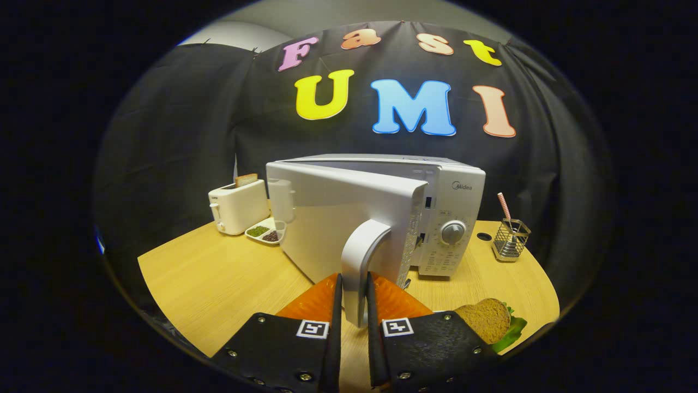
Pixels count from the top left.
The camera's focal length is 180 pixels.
<question>Compared with the microwave at [381, 212], is the table at [218, 272] closer to the camera? True or false?</question>
<answer>false</answer>
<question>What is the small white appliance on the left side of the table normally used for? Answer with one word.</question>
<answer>Toasting</answer>
<question>How far would I have to move to get from the microwave at [381, 212] to the table at [218, 272] in a straight line in centimetres?</question>
<answer>40.6 centimeters</answer>
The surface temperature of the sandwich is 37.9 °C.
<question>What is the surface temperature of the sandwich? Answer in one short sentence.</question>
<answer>The sandwich's surface temperature is 37.9 °C.</answer>
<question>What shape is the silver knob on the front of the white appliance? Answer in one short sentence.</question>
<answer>The knob is round.</answer>
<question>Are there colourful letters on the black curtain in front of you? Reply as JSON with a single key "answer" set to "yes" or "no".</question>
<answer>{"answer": "yes"}</answer>
